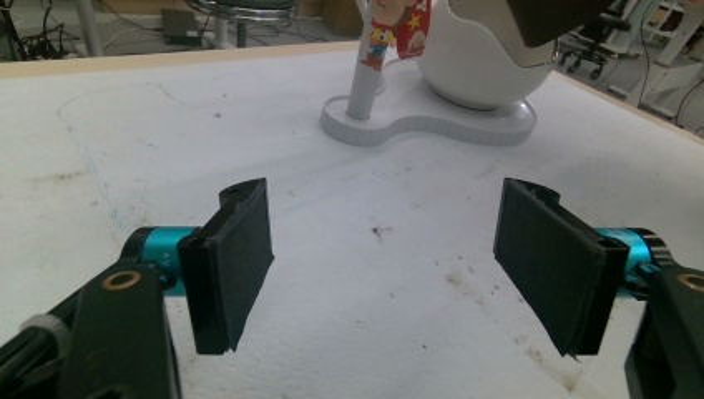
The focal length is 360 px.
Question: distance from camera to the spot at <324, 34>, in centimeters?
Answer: Approximately 250.2 cm.

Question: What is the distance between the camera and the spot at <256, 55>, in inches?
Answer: 14.9 in, roughly.

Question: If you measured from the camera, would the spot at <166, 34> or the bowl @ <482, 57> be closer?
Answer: Closer: the bowl @ <482, 57>

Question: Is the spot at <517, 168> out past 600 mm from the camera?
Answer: no

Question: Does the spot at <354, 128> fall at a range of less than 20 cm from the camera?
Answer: no

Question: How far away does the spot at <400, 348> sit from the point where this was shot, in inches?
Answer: I'd estimate 6.4 in.

